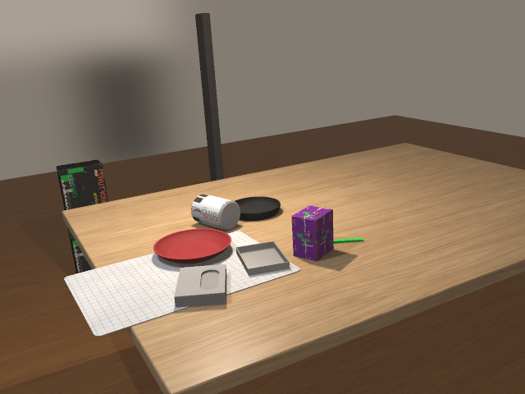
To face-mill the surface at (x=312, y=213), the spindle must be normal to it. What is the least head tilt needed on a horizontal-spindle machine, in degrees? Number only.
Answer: 90
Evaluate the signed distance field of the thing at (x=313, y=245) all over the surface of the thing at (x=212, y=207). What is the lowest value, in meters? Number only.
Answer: 0.215
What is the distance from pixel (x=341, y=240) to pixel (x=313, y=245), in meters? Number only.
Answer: 0.116
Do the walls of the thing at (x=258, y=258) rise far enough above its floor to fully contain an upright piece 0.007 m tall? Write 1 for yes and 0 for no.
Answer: 1
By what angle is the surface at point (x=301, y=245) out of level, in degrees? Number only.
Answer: 90
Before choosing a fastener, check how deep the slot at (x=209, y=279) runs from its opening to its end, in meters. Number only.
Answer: 0.005
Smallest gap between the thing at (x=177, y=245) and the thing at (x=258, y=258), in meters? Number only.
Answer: 0.014
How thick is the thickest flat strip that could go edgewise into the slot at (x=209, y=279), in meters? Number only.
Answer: 0.035
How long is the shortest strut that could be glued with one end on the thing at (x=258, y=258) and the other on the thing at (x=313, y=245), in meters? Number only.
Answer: 0.027
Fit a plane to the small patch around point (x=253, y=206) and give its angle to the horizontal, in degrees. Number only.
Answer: 2
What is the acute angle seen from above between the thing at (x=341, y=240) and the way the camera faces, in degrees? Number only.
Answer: 89
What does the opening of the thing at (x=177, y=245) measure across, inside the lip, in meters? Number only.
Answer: 0.163
